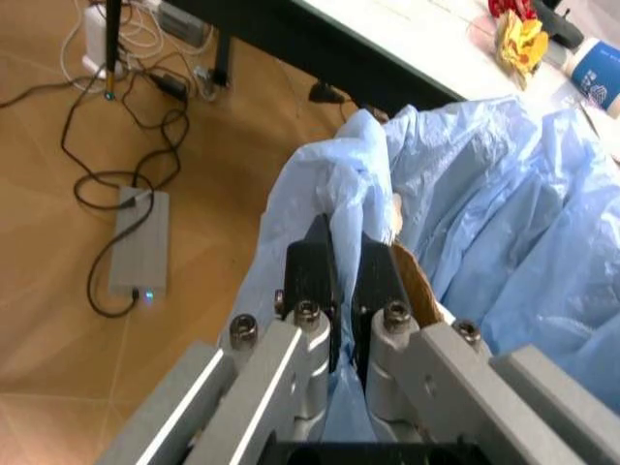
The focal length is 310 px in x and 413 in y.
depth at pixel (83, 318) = 76.6 centimeters.
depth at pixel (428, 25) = 35.4 centimeters.
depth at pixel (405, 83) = 27.8 centimeters.
